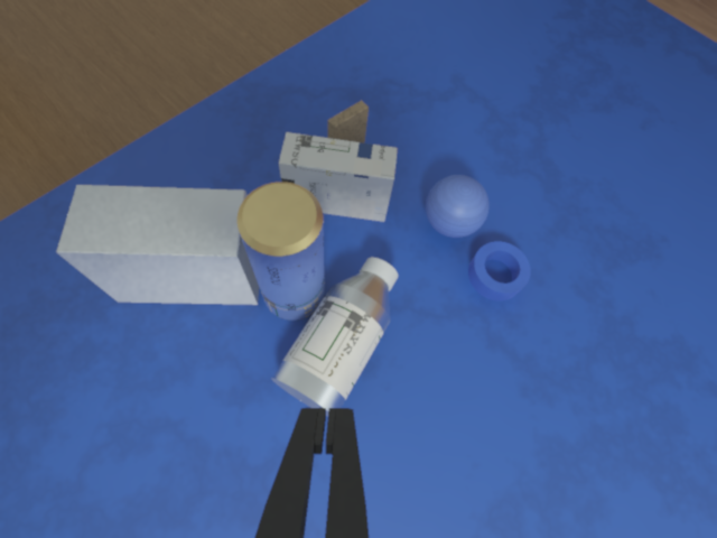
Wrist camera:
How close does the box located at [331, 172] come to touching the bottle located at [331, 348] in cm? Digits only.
6
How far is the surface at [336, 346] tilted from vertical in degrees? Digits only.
81
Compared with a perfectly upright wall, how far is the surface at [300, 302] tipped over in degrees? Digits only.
0
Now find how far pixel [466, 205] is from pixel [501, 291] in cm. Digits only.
8
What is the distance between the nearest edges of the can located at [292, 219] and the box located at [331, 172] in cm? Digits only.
6
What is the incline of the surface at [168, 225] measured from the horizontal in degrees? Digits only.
0
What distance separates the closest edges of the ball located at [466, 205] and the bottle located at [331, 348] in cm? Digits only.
6
